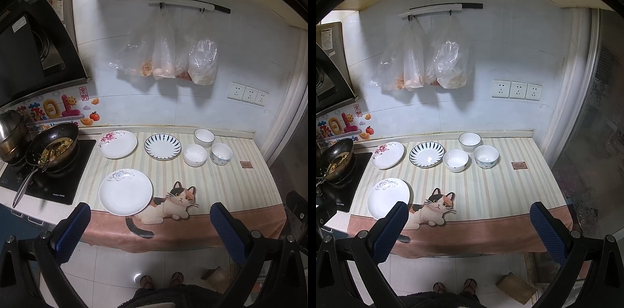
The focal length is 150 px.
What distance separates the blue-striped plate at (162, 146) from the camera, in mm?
757 millimeters.
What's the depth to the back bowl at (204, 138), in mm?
775 millimeters.
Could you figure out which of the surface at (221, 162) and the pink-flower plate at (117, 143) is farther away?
The pink-flower plate at (117, 143).
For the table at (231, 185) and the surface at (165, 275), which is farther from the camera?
The surface at (165, 275).
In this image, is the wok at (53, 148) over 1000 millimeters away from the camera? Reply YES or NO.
NO.
